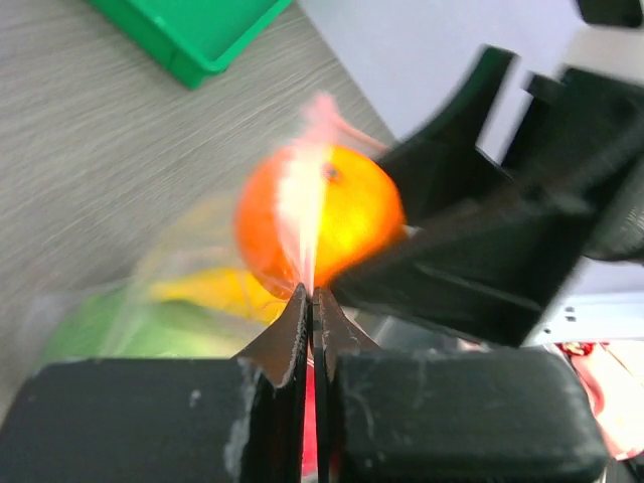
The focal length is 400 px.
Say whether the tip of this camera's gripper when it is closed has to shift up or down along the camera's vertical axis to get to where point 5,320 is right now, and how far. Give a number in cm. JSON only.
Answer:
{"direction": "down", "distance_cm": 4.2}

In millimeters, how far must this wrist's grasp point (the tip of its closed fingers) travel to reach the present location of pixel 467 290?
59

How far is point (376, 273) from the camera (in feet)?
0.49

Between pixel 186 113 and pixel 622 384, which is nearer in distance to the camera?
pixel 186 113

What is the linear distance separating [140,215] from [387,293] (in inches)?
12.59

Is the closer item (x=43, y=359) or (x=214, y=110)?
(x=43, y=359)

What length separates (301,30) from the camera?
0.62 metres

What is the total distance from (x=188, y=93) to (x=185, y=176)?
0.363ft

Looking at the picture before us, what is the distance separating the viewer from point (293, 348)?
8.6 centimetres

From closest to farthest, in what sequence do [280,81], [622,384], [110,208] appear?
[110,208], [280,81], [622,384]

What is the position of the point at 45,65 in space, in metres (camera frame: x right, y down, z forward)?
(-0.270, -0.173, 0.380)

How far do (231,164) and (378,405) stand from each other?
468mm

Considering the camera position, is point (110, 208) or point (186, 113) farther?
point (186, 113)

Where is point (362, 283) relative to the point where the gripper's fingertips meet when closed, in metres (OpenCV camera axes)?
(0.018, -0.003, 0.001)

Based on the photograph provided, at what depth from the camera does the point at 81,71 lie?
0.40 m

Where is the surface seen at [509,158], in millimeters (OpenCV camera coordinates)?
(93, -42, 196)

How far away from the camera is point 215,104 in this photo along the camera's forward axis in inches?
19.08

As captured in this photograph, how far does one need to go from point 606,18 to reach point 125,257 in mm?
385

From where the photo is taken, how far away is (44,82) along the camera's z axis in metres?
0.38

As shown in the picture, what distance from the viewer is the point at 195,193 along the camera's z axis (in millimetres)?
434

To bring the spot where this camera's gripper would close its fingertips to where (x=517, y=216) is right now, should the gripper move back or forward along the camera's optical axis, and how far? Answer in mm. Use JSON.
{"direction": "back", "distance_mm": 18}

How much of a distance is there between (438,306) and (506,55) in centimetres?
12.6

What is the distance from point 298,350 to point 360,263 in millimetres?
68

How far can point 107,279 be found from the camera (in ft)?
1.18

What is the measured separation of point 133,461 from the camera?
28 millimetres

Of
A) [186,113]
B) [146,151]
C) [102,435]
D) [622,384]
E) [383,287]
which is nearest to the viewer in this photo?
[102,435]

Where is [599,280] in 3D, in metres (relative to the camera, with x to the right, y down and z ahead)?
(0.477, 0.063, 0.675)
